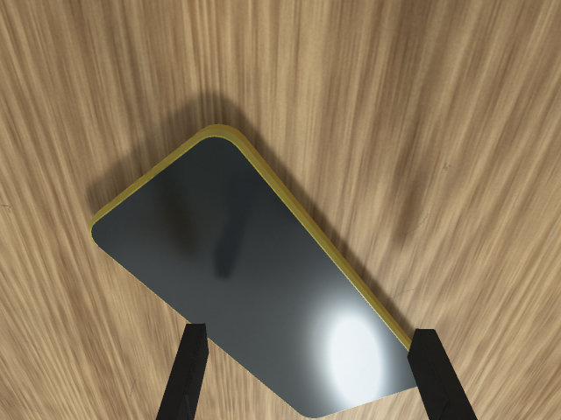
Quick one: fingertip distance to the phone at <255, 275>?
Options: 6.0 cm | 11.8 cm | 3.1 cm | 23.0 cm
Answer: 3.1 cm
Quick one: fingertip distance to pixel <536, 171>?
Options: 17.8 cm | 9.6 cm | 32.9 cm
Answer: 9.6 cm
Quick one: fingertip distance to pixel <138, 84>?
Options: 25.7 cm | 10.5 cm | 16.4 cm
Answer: 10.5 cm
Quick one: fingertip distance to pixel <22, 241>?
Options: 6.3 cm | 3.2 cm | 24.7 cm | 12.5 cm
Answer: 12.5 cm
